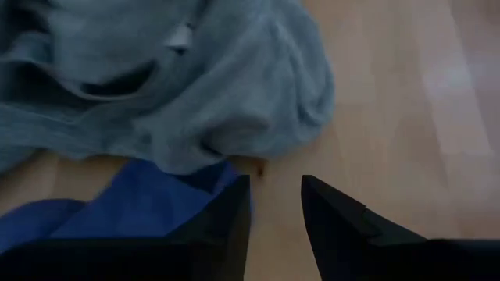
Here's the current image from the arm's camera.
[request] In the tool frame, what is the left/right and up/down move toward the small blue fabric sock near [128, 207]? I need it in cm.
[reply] Move 8.3 cm to the left and 3.3 cm down.
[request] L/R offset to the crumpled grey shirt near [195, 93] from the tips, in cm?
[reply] Roughly 3.6 cm to the left.
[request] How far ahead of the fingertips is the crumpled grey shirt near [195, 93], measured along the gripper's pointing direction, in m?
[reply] 0.019 m in the pointing direction.
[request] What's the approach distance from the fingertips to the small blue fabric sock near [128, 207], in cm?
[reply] 3.0 cm in the pointing direction.
